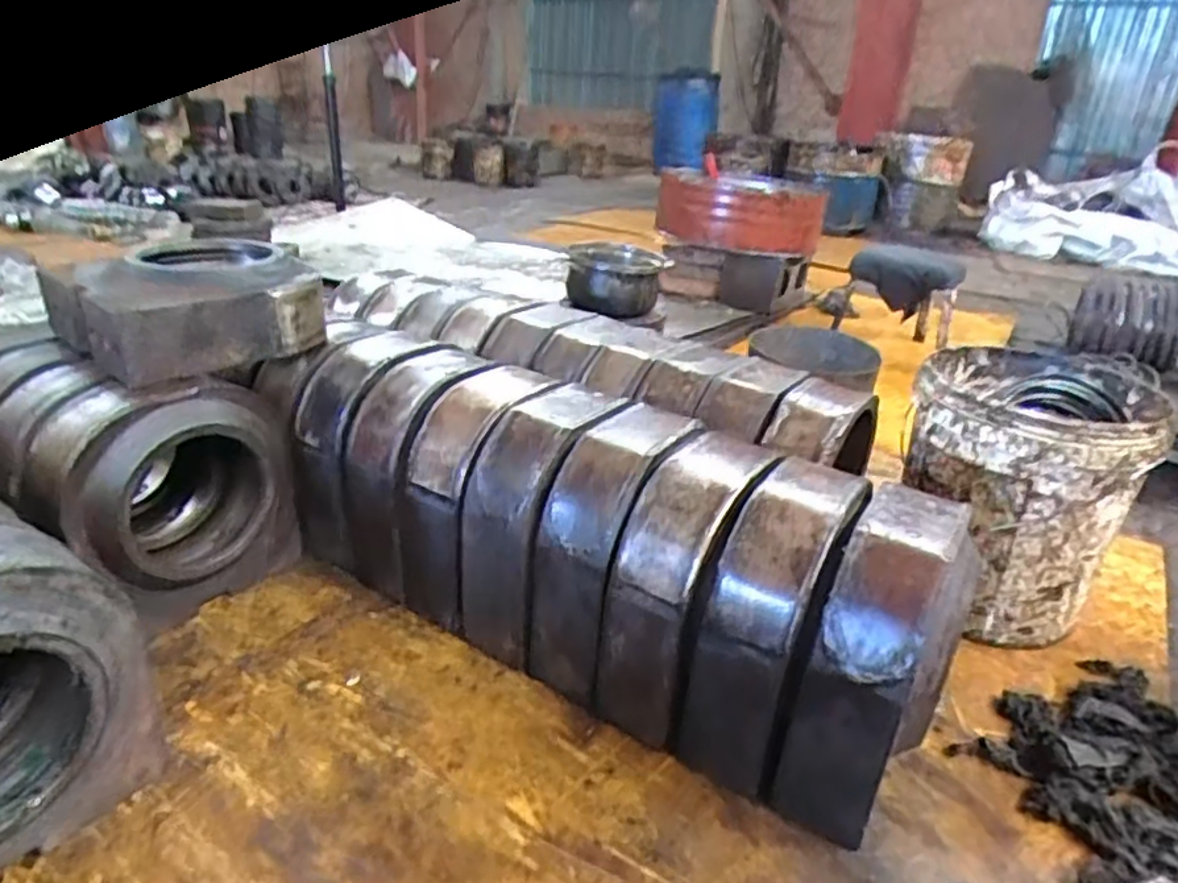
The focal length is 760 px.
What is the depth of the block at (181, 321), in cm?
102.5
